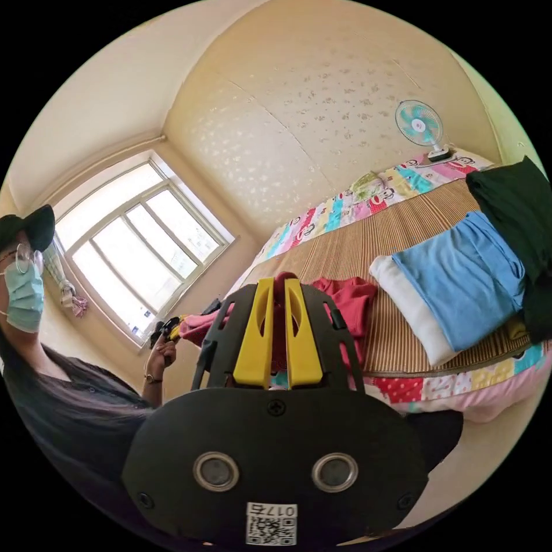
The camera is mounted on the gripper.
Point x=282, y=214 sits 170.9 cm from the camera.
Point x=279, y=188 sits 151.6 cm from the camera.
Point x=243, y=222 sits 201.5 cm from the camera.
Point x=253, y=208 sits 181.2 cm from the camera.
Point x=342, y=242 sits 72.8 cm from the camera.
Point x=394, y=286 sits 31.2 cm from the camera.
